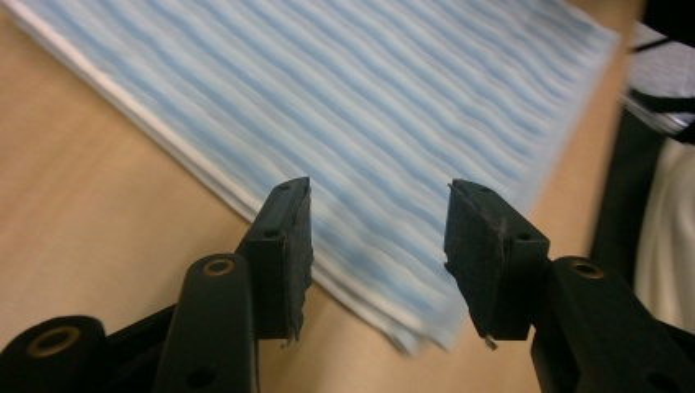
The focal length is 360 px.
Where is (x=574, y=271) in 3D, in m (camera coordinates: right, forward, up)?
(0.045, 0.069, -0.015)

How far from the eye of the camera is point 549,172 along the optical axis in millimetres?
212

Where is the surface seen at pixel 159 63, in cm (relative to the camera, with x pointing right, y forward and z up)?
(-9.6, 18.0, 6.8)

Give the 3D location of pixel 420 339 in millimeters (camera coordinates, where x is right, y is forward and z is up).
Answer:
(33, 162, -65)

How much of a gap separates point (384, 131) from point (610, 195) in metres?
0.160

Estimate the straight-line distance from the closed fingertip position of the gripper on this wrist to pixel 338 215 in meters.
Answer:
0.062

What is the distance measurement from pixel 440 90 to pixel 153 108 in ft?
0.517

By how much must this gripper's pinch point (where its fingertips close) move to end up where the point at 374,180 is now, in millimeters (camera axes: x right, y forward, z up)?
(4, 71, 16)

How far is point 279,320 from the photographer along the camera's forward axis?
0.077 meters

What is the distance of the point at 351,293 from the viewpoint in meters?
0.162

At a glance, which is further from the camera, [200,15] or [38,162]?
[200,15]

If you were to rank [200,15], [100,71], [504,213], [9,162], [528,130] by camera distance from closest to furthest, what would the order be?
[504,213] < [9,162] < [100,71] < [200,15] < [528,130]

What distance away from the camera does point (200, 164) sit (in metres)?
0.168

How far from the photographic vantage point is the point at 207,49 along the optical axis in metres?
0.189

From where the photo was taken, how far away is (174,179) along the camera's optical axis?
16.3 cm

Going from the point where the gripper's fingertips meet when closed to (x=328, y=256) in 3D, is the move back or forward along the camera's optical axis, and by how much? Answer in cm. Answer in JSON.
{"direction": "forward", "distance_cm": 5.3}

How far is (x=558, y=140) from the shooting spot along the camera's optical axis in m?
0.222

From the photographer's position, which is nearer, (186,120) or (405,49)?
(186,120)

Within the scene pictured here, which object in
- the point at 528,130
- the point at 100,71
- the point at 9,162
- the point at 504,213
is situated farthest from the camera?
the point at 528,130

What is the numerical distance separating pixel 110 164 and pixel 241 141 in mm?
58

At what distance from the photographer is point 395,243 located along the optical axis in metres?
0.175

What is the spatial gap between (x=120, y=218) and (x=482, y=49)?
0.231 metres

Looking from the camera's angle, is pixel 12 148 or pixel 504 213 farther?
pixel 12 148

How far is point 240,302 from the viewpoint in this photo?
61 millimetres

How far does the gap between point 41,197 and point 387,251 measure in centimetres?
15.2

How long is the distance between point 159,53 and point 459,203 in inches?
6.75

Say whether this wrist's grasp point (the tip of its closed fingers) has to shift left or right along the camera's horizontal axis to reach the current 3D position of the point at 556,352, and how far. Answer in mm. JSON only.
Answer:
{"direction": "right", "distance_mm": 31}
